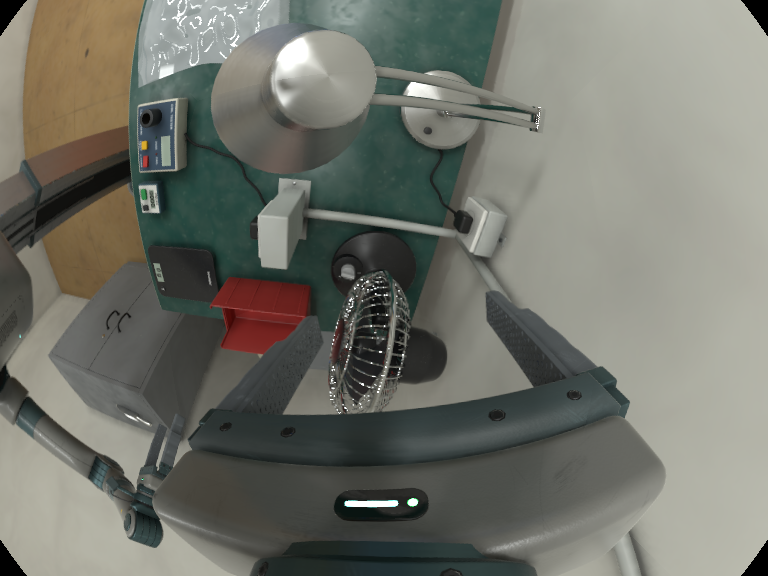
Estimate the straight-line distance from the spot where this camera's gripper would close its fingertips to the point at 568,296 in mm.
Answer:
242

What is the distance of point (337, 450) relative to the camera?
6.1 cm

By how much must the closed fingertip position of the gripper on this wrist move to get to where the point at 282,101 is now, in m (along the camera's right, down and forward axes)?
(-0.058, -0.105, -0.110)

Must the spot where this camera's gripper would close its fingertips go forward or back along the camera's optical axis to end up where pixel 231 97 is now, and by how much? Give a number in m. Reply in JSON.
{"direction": "back", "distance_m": 0.075}

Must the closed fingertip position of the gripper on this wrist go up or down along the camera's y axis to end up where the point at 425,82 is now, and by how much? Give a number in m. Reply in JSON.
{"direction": "up", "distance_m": 0.160}

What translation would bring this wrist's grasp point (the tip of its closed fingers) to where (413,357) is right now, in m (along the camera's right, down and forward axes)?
(0.033, 0.087, 0.222)

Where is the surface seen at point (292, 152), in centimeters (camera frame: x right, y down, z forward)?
(-6.3, -9.4, 16.9)

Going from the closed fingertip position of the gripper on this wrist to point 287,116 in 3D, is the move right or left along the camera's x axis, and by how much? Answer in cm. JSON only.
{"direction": "left", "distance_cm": 5.7}

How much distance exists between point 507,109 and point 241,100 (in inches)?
12.86

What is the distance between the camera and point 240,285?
629 millimetres

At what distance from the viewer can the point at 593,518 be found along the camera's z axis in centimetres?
2.7

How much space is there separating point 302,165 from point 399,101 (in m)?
0.09

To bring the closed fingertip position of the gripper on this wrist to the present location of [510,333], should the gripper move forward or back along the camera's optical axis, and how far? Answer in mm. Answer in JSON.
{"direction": "back", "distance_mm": 60}

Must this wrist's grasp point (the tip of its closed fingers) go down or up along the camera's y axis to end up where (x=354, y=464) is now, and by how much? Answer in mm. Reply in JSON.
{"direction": "down", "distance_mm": 19}

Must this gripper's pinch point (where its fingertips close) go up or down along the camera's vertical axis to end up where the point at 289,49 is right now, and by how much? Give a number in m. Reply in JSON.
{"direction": "up", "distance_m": 0.126}

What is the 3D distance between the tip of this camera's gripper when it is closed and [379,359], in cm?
18.3

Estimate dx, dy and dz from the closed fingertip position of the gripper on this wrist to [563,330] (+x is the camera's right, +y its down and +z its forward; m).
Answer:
(0.218, 0.031, 0.095)

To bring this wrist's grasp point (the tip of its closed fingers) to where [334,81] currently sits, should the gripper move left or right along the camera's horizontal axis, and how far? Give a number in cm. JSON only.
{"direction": "left", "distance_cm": 3.6}

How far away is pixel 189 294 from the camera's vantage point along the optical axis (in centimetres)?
64.7

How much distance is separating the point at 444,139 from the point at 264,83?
18.58 inches
